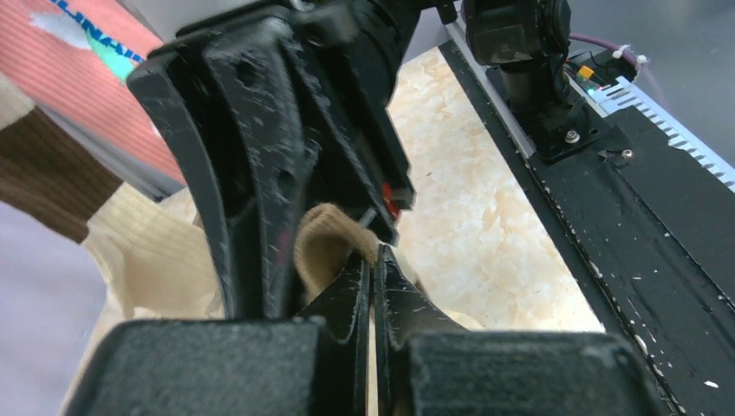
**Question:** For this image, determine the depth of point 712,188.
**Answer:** It's roughly 11.6 inches from the lens.

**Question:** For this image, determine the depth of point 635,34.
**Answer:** It's roughly 17.2 inches from the lens.

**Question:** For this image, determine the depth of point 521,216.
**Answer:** It's roughly 14.6 inches from the lens.

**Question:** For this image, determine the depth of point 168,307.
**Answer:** It's roughly 11.1 inches from the lens.

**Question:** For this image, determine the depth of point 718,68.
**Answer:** It's roughly 14.1 inches from the lens.

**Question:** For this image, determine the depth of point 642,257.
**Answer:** It's roughly 11.5 inches from the lens.

